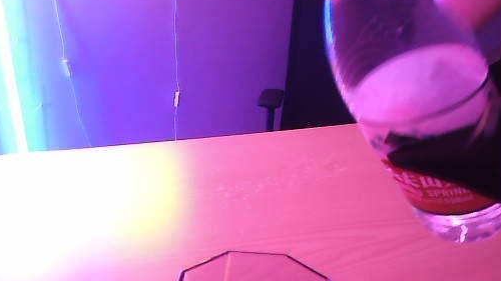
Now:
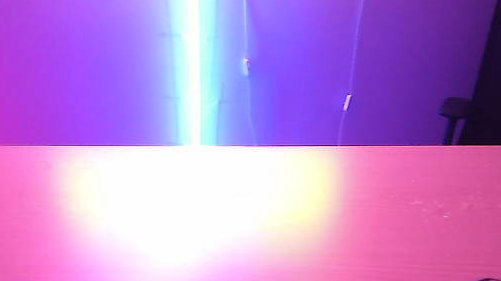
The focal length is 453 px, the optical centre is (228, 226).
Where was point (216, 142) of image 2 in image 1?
[47, 147]
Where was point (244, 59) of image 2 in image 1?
[64, 61]
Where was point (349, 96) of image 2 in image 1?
[177, 93]
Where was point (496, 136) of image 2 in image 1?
[309, 121]
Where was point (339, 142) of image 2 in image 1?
[175, 138]
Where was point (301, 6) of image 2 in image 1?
[115, 5]
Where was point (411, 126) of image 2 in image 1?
[239, 118]
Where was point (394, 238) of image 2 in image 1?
[198, 225]
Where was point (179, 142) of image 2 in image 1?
[3, 150]
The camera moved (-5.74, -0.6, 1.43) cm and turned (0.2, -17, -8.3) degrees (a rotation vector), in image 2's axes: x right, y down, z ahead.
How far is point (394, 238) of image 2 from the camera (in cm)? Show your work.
Match in image 1: (198, 225)
Lens distortion: small
With the camera's turn undone = (198, 225) rotated by (-0.2, 17, 8.3) degrees = (334, 232)
Parallax in x = 334 - 394 = -60 px
Pixels from centre = 334 - 228 = 106 px
Depth = (focal length * move right - pixels from centre * move ahead) / parallax = (453 * (-5.74) - 106 * 1.43) / (-60) = (-2600.22 - 151.58) / (-60) = -2751.8 / (-60) = 45.9 cm
